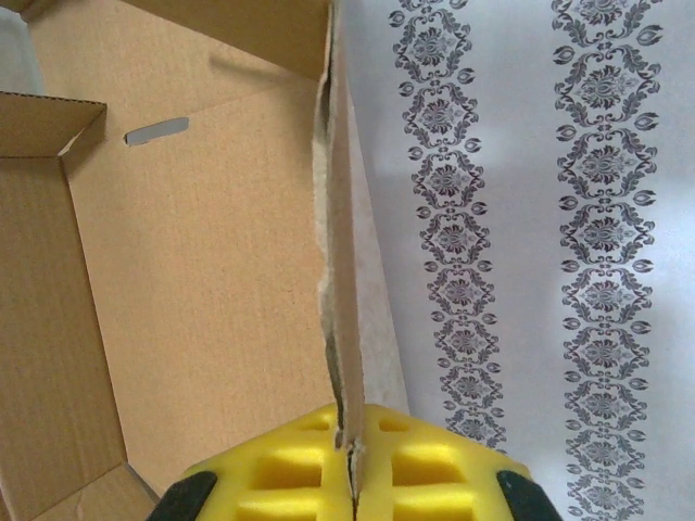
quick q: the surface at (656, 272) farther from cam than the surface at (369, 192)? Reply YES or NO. NO
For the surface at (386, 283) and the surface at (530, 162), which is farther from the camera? surface at (386, 283)
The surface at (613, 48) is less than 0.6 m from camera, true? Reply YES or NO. YES
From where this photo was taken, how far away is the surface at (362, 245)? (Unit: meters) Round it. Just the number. 0.41
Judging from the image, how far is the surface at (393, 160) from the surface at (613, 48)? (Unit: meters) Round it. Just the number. 0.20
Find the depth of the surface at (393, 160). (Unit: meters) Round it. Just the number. 0.43
